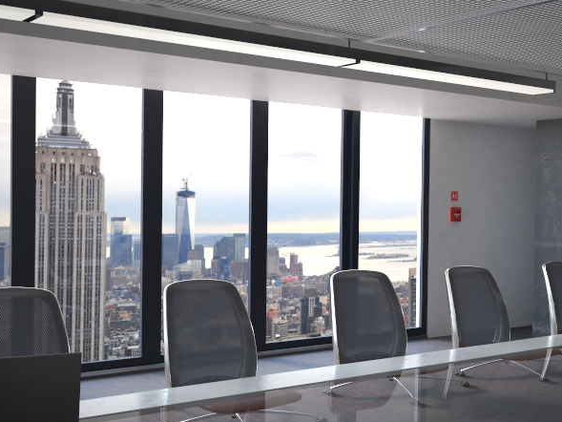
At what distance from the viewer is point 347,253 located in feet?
30.1

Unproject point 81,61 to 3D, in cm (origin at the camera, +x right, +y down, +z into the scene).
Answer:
(-141, -106, 622)

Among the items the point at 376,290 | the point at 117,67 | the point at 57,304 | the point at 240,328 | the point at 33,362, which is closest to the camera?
the point at 33,362

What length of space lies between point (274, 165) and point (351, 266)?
1434mm

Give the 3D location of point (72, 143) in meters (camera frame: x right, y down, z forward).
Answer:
(-1.79, -0.58, 7.50)

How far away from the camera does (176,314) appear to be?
4070 millimetres

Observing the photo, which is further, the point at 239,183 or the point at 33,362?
the point at 239,183

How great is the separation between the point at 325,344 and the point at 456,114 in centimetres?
284

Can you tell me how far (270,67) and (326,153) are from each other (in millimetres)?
2831

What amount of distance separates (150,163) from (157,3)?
15.4 ft

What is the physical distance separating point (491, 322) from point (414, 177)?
457 centimetres

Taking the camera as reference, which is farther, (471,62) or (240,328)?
(471,62)

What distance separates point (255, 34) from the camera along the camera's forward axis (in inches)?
195

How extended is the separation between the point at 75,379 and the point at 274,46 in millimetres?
2654

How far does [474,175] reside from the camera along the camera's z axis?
33.3ft

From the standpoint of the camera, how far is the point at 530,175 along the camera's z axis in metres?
10.7

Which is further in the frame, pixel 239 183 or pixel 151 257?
pixel 239 183

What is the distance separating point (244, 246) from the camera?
8.47 meters

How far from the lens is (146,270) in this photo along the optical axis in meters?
7.88

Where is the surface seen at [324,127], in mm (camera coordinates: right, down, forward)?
(469, -887, 8999)

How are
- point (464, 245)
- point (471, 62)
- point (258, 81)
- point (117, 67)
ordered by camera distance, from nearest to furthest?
point (117, 67) < point (258, 81) < point (471, 62) < point (464, 245)

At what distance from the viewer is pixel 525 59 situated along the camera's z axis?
14.1ft

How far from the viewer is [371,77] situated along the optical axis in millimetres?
6822
